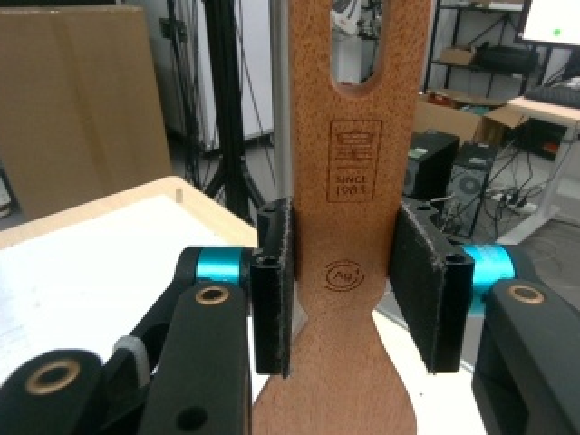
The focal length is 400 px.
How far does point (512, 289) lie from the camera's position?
0.067m

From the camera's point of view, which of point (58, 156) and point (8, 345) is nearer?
point (8, 345)

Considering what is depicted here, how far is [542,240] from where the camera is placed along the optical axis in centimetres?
172.0

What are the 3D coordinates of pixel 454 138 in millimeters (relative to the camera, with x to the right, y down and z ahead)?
(756, -363, 1786)

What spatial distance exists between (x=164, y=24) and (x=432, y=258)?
2408 millimetres

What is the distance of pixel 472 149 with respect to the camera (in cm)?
173.7

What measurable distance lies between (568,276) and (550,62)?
1828 millimetres

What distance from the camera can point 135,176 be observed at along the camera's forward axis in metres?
2.086

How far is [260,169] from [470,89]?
1.726m

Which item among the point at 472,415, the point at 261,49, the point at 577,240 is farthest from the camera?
the point at 261,49

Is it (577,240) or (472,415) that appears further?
(577,240)

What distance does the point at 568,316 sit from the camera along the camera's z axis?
0.197ft

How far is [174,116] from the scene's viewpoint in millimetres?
2382

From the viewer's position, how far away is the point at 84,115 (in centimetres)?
181.8

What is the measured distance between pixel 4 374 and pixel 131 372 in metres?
0.496

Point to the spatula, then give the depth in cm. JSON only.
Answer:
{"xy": [354, 182], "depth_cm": 8.6}

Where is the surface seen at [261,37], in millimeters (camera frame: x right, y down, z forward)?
(-163, -1061, 2314)

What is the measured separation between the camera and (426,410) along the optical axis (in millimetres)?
391
